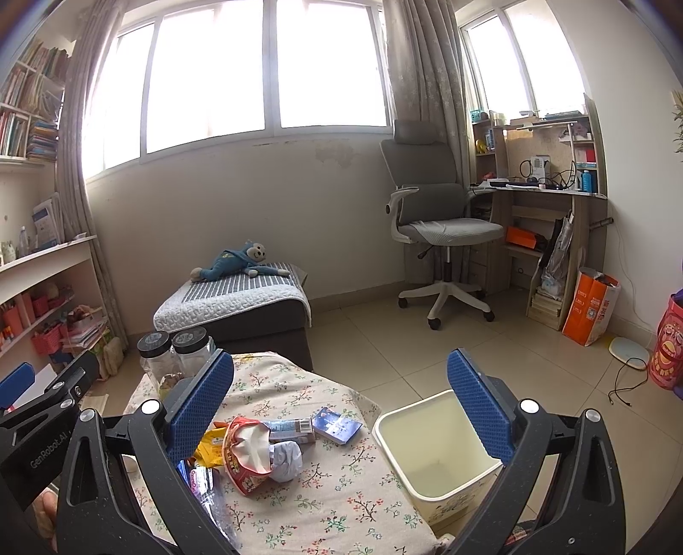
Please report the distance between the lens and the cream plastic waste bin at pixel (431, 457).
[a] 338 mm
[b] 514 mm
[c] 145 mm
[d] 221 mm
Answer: b
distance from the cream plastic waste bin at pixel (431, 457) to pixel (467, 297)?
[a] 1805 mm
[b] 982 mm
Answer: b
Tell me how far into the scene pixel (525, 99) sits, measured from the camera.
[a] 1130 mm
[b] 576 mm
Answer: a
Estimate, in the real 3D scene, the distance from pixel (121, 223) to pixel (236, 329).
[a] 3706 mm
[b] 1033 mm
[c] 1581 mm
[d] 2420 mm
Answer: b
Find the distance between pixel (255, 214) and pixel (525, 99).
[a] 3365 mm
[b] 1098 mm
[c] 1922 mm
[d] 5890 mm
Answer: c
